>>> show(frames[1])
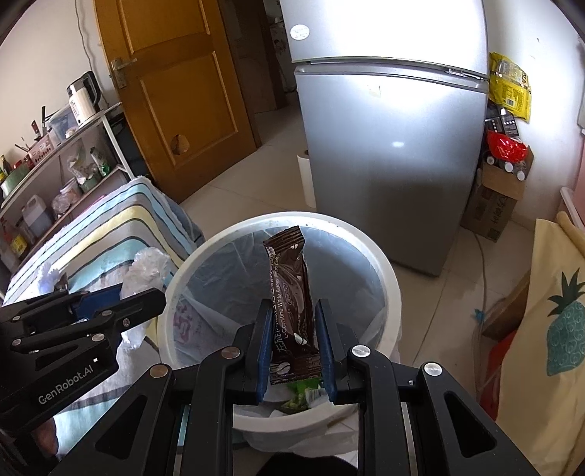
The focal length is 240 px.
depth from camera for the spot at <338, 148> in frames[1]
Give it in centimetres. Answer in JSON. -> {"answer_cm": 60.0}
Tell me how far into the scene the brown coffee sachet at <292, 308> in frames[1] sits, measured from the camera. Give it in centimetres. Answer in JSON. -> {"answer_cm": 11.2}
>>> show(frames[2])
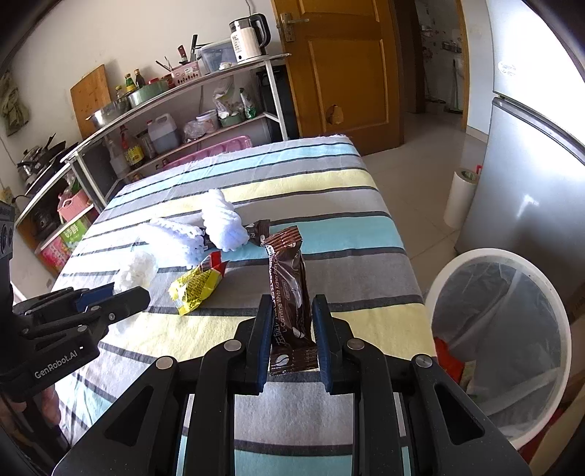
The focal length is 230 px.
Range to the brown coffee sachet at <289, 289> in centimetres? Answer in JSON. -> {"answer_cm": 11.9}
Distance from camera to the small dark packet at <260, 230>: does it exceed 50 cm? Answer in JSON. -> {"answer": false}
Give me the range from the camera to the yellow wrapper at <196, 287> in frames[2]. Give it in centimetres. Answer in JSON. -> {"answer_cm": 17.2}
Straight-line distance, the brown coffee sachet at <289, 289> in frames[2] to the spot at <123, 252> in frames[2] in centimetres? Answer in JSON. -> {"answer_cm": 28.8}
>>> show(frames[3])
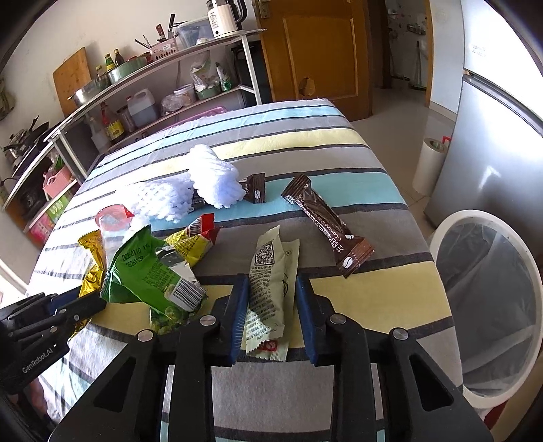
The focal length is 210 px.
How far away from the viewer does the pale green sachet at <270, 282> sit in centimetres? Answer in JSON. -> {"answer_cm": 11.2}
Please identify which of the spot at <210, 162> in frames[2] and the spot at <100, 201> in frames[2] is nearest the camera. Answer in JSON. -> {"answer": "spot at <210, 162> in frames[2]"}
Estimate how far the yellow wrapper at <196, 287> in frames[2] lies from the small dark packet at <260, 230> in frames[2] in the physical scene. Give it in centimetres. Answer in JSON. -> {"answer_cm": 8.3}
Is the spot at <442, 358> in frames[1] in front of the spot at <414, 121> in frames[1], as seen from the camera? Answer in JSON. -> {"answer": false}
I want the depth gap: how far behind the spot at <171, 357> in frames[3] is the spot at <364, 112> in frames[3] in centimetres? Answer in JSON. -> {"answer_cm": 123.8}
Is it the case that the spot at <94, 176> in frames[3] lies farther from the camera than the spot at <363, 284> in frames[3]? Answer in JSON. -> {"answer": true}
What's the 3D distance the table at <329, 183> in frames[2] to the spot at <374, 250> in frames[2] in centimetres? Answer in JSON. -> {"answer_cm": 12.3}
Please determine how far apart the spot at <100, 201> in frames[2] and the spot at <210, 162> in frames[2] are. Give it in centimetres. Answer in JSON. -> {"answer_cm": 89.7}
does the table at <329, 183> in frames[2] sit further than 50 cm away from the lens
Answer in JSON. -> {"answer": false}
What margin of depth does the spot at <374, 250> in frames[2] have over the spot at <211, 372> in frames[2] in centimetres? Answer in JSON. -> {"answer_cm": 12.8}
